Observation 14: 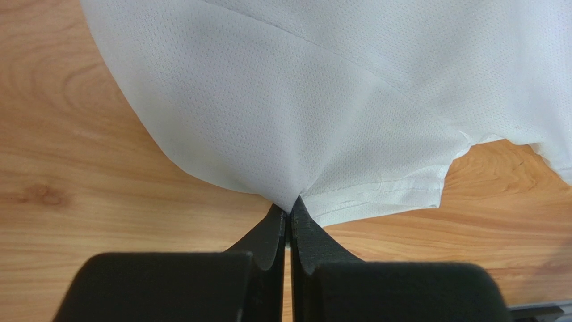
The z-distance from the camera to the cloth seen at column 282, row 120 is 12.7 centimeters.
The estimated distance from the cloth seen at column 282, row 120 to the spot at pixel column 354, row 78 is 3.8 centimeters.
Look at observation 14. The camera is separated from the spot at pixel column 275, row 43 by 11.1 centimeters.
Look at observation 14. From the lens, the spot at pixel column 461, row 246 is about 24.4 centimeters away.
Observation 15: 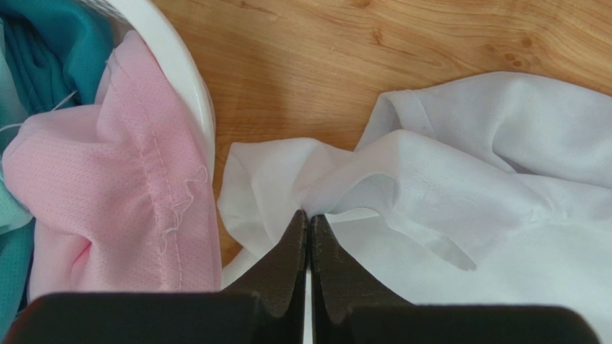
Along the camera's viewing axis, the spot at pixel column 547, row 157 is 21.2 centimeters out.
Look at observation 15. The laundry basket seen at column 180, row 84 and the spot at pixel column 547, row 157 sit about 18.8 centimeters from each other.
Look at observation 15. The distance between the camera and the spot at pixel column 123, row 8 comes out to 14.3 centimeters.
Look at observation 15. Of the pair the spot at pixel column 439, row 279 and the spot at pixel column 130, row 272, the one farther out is the spot at pixel column 439, row 279.
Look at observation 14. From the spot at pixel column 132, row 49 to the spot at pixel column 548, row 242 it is 39.8 centimeters.
